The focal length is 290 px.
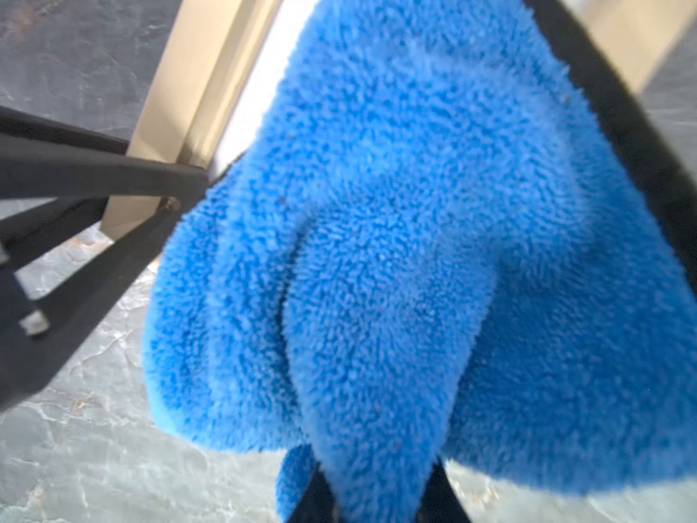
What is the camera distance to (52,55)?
149mm

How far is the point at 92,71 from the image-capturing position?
145 millimetres

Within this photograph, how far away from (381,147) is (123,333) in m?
0.17

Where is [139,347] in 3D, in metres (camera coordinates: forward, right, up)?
(0.164, -0.109, -0.042)

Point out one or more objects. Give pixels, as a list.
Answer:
- royal-blue cloth (407,248)

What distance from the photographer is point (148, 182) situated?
10.5cm

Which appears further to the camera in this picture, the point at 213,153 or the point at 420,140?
the point at 213,153

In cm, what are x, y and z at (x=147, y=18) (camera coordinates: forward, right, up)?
(13.4, -8.7, 9.9)

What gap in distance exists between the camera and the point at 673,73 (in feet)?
0.30

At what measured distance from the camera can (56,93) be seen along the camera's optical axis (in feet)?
0.50

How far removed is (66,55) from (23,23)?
2.6 cm

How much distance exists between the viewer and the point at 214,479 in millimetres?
164

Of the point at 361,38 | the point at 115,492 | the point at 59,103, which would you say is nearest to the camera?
the point at 361,38

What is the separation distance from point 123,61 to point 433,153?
0.16 meters

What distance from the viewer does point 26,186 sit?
77mm

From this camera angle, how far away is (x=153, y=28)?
0.13 meters

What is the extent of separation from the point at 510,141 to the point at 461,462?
7.4 cm

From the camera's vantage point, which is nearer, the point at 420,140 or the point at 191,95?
the point at 420,140
